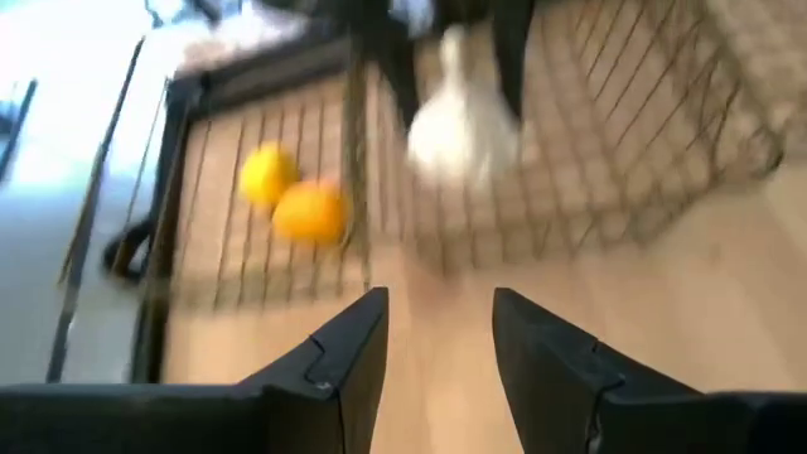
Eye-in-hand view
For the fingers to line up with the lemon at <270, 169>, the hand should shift 0.14 meters left.
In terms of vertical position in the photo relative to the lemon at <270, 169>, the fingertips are further down.
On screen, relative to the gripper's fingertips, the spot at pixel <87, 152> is higher.
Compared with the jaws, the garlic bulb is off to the right.
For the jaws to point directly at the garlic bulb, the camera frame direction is up.
